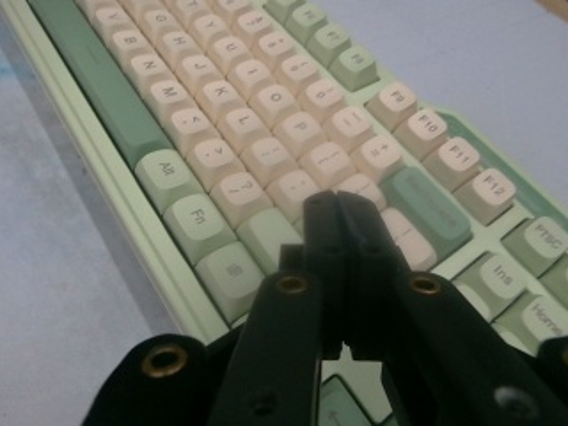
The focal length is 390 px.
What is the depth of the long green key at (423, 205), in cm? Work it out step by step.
True span ≈ 3.6 cm
Edges: (396, 175), (460, 246)
Span in pixels = √((460 − 396)² + (246 − 175)²) = 96 px
Distance from the camera = focal length × true span / span in pixels = 390 × 3.6 / 96 = 14.6 cm
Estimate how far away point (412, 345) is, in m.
0.065
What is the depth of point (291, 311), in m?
0.067
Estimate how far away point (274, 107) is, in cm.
16.3
